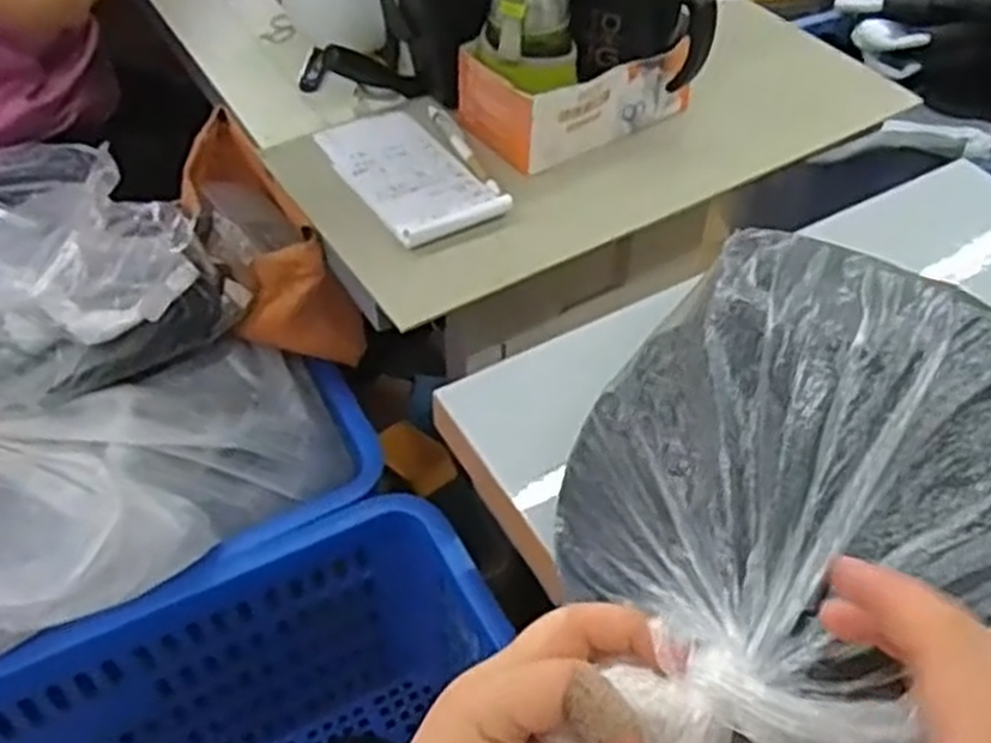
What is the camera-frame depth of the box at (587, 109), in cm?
77.2
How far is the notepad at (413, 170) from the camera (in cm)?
72.2
